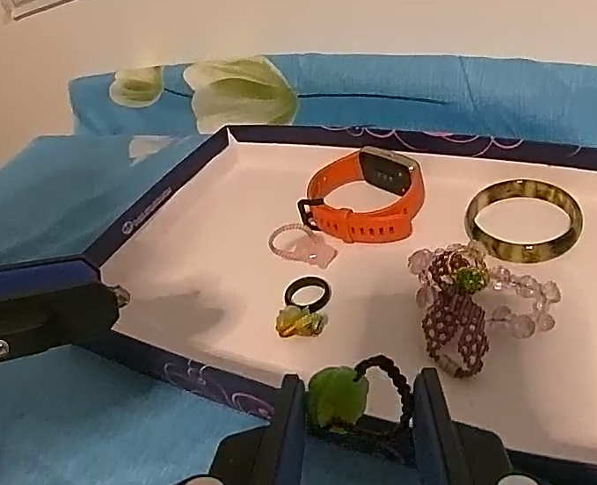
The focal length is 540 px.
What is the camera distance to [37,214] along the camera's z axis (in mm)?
414

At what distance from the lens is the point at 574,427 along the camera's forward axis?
17.2cm

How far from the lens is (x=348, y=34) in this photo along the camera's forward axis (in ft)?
1.313

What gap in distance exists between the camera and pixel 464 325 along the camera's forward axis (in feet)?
0.666

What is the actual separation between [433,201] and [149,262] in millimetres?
170

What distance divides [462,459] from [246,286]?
205 millimetres

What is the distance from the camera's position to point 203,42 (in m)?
0.480

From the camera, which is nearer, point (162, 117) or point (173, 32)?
point (173, 32)

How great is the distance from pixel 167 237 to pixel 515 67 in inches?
10.13

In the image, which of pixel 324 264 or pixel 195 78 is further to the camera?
pixel 195 78

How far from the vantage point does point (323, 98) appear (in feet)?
1.375

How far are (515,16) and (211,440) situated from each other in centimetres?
31.9

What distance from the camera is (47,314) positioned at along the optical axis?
14.4 cm

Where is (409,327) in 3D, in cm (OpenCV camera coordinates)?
(4.9, 3.8, 23.3)

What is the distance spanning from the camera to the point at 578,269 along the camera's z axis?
232 millimetres

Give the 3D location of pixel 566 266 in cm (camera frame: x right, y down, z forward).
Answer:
(12.7, 1.1, 23.5)

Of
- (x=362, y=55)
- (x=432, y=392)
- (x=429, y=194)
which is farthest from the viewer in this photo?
(x=362, y=55)

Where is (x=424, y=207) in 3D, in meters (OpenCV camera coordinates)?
(0.070, -0.020, 0.295)

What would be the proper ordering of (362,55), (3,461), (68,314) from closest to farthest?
1. (68,314)
2. (3,461)
3. (362,55)

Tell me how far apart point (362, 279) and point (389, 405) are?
7.7cm

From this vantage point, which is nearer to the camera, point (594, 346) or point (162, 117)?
point (594, 346)

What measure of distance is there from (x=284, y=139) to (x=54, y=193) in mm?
218

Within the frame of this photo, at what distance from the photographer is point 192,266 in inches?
12.03
